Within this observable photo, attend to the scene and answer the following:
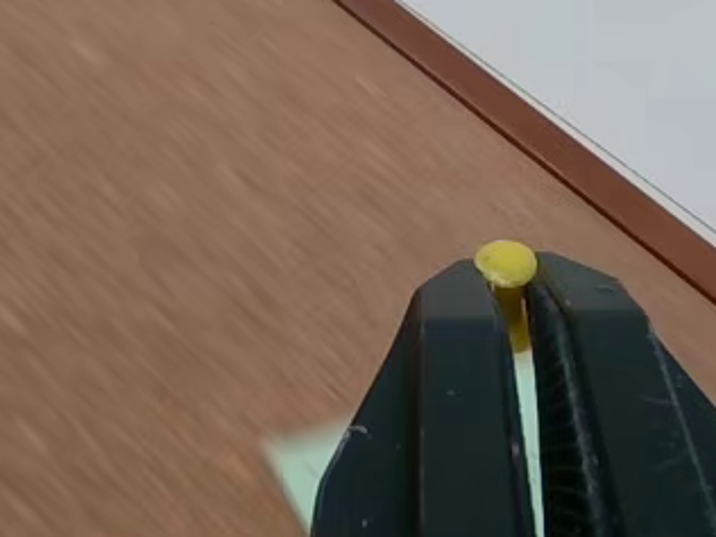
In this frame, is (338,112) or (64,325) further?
(338,112)

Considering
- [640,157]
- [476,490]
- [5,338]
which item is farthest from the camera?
[640,157]

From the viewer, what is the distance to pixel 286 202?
8.32 inches

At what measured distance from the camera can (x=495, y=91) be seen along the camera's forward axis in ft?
0.861

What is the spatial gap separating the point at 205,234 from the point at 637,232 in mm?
116

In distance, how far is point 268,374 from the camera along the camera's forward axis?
17.9cm

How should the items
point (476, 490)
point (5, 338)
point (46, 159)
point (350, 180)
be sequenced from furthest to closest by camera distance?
point (350, 180), point (46, 159), point (5, 338), point (476, 490)

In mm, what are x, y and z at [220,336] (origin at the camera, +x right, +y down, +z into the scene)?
(-27, 13, 182)

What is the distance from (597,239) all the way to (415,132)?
0.186 feet

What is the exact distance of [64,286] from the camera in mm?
181

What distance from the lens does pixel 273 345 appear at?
184 millimetres

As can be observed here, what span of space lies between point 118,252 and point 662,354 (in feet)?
0.455

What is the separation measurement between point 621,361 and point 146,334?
12.3 centimetres

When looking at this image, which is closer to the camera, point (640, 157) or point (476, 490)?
point (476, 490)

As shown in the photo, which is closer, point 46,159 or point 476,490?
point 476,490

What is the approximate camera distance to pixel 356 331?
0.192 m

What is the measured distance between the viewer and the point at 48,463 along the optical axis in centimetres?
15.6

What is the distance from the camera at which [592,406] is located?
0.068m

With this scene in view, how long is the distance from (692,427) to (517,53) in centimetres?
24.5

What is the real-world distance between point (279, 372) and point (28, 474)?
0.161 feet

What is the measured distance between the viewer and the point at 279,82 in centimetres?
24.2

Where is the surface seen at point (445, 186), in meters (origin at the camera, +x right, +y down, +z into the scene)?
(0.023, -0.021, 0.230)

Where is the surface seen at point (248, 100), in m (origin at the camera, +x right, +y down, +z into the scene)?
(-0.028, -0.044, 0.233)
